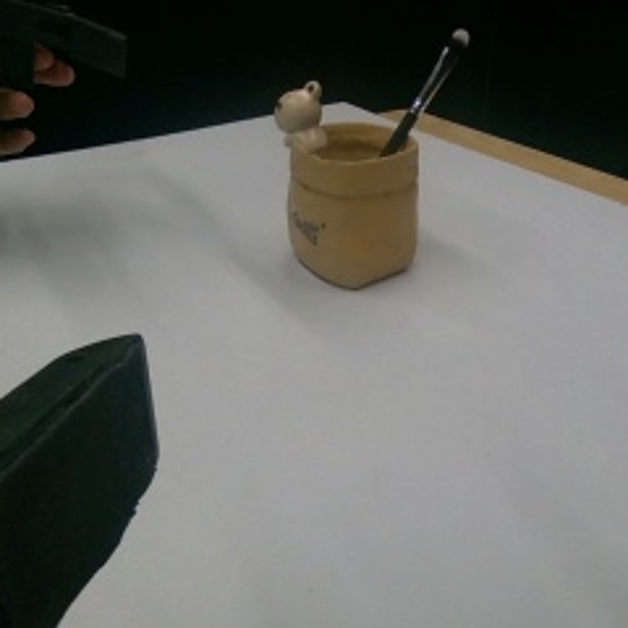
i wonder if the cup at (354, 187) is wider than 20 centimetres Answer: No.
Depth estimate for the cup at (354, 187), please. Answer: Approximately 30.3 centimetres.
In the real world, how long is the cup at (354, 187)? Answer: Approximately 10.5 centimetres.
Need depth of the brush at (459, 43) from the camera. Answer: Approximately 31.7 centimetres.
